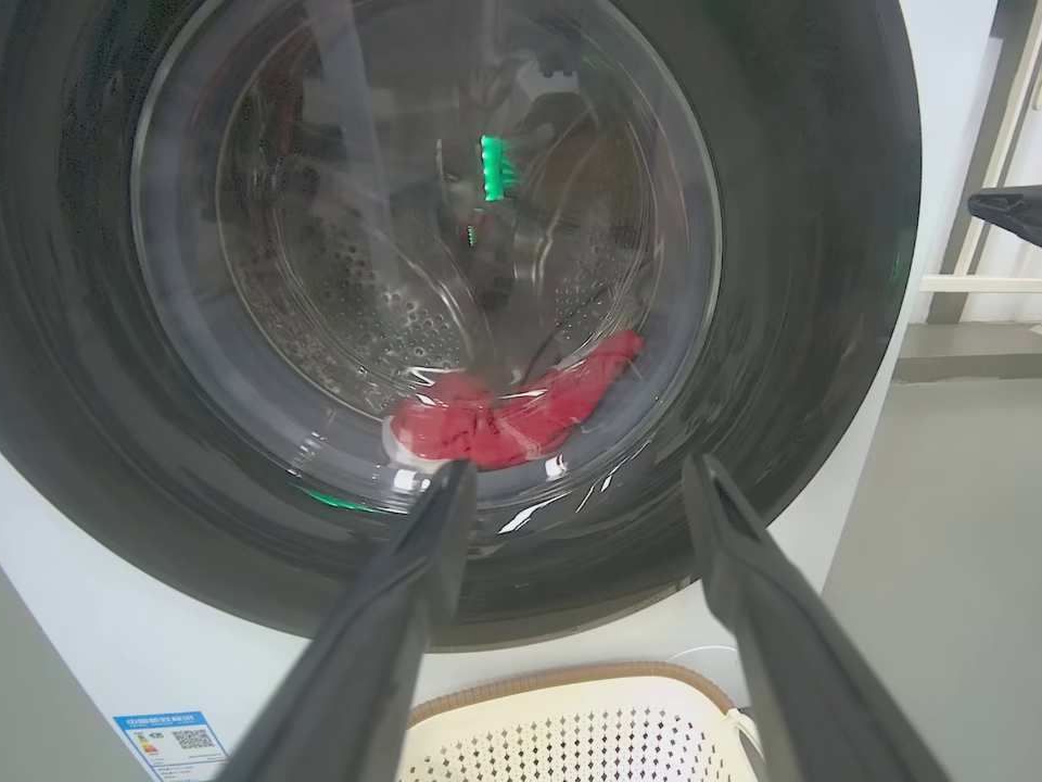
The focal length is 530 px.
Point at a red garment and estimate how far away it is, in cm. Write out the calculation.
Location: (450, 425)
Endpoints: (394, 440), (605, 389)
Span in pixels = √((605 − 394)² + (440 − 389)²) = 217 px
Real span ≈ 16.2 cm
Distance = focal length × real span ÷ span in pixels = 530 × 16.2 ÷ 217 = 39.6 cm
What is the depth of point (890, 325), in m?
0.30
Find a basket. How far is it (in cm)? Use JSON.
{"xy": [634, 720], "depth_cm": 47.8}
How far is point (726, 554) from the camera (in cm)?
8.0
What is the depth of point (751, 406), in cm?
33.1
